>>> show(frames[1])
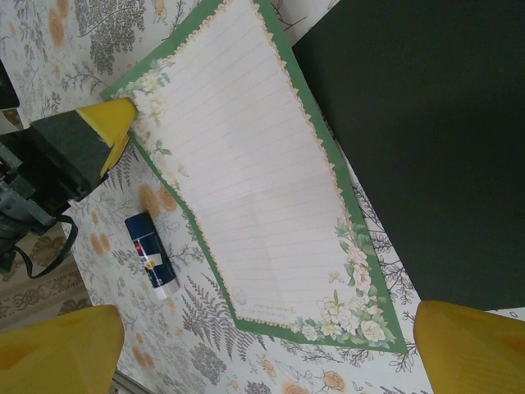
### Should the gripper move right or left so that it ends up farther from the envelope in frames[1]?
left

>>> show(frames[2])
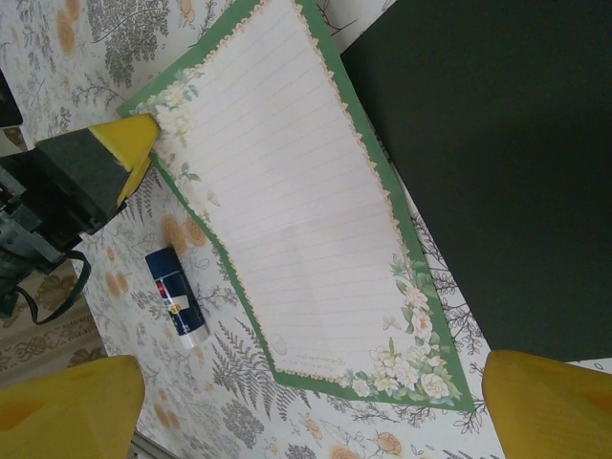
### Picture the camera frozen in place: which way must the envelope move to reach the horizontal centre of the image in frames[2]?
left

